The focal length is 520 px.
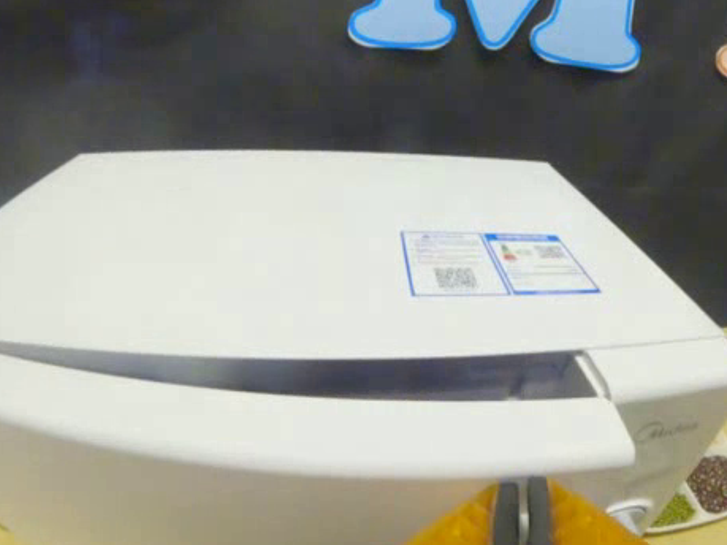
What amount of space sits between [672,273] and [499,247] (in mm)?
550

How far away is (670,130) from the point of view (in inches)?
21.70

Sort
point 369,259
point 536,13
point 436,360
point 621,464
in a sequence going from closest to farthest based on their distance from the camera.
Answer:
1. point 621,464
2. point 436,360
3. point 369,259
4. point 536,13

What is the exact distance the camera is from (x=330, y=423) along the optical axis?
5.74 inches

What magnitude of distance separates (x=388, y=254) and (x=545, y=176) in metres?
0.184

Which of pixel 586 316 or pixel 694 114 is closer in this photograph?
pixel 586 316

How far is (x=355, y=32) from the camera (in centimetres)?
50.6

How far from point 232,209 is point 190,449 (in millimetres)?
176

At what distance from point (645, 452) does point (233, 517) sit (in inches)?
6.53

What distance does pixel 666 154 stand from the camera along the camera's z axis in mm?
568

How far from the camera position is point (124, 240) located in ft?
0.817

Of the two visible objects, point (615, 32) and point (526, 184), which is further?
point (615, 32)

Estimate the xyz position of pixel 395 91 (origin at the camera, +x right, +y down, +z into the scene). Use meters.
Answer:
(0.026, -0.232, 0.543)

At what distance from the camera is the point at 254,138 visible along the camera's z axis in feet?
1.857

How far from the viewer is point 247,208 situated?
0.284 meters

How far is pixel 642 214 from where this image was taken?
0.607 m

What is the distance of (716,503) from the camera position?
1.080 feet

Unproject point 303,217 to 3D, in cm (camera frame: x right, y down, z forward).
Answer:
(-3.4, -3.3, 27.6)

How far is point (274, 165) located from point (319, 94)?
239 millimetres

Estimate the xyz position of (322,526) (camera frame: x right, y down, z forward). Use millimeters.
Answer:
(-20, 95, 152)

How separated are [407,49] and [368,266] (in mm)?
401

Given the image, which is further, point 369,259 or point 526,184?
point 526,184

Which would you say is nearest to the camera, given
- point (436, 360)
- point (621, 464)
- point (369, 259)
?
point (621, 464)
